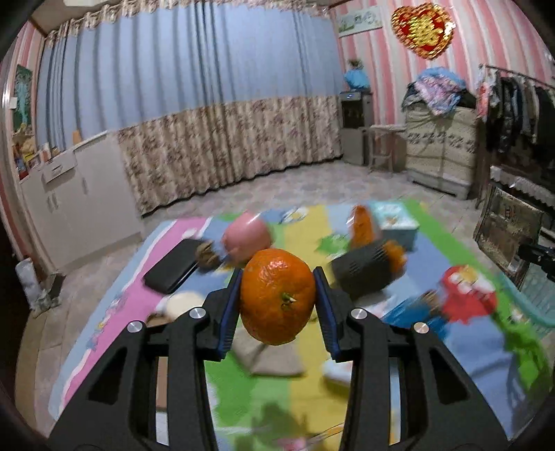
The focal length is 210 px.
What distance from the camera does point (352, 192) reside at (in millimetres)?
1872

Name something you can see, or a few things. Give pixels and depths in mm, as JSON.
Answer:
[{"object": "pink mug", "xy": [246, 238], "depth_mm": 348}, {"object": "black case", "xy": [172, 265], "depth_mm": 358}, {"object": "black cylinder", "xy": [364, 273], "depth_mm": 242}]

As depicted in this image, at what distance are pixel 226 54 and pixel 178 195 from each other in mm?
1671

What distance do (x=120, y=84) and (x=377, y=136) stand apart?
9.775 ft

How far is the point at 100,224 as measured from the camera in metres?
1.250

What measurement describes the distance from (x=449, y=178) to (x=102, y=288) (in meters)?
2.954

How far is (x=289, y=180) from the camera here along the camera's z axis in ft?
7.786

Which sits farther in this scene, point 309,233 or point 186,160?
point 186,160

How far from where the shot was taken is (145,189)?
1.875m

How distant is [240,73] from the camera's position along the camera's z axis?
1967 millimetres

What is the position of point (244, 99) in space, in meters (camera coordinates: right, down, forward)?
(-0.376, -1.360, 2.122)

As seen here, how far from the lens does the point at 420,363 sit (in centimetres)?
4.4

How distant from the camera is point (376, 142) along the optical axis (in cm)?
239.0

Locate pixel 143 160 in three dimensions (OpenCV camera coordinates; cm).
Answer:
(-134.7, -60.2, 179.4)

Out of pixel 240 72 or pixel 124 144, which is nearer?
pixel 124 144

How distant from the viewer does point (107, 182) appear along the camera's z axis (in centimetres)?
119.6

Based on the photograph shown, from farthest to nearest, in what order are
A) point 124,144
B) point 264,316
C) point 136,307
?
1. point 124,144
2. point 136,307
3. point 264,316

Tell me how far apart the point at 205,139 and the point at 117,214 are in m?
1.190
